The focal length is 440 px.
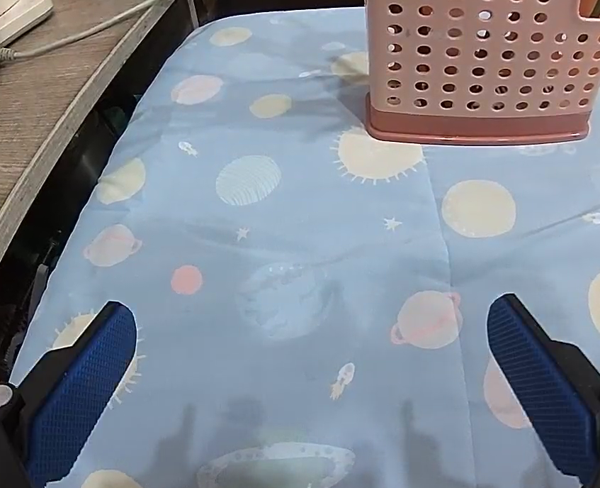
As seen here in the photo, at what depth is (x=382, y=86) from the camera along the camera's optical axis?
279 millimetres

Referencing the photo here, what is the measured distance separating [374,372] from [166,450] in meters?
0.114

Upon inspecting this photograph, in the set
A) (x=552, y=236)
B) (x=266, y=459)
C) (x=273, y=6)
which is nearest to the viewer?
(x=266, y=459)

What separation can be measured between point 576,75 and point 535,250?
13.0cm

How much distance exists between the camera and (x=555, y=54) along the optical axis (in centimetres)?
23.6

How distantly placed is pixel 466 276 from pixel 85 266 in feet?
0.796

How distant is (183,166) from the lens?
0.315 meters

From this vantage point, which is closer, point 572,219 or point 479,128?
point 572,219

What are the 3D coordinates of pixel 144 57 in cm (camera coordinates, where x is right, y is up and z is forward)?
(-19.9, 22.9, 48.9)

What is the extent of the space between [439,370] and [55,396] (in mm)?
184

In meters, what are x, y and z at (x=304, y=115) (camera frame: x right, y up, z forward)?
(0.004, 0.101, 0.334)

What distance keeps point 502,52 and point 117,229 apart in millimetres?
286

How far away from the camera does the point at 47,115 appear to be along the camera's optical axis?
0.274 meters

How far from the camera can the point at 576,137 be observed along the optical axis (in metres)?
0.285

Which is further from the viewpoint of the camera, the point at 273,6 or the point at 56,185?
the point at 273,6

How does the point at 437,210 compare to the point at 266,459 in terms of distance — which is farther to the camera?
the point at 437,210

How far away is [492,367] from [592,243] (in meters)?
0.109

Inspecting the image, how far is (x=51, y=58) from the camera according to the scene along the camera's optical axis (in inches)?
12.97

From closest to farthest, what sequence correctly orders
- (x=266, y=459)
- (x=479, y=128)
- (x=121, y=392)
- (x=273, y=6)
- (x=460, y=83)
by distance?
1. (x=266, y=459)
2. (x=121, y=392)
3. (x=460, y=83)
4. (x=479, y=128)
5. (x=273, y=6)

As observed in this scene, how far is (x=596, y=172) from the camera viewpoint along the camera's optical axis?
0.868 ft

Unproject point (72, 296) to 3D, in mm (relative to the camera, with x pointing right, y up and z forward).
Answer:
(-148, -39, 258)

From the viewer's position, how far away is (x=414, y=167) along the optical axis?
0.290 m

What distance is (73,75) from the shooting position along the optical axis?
11.93 inches
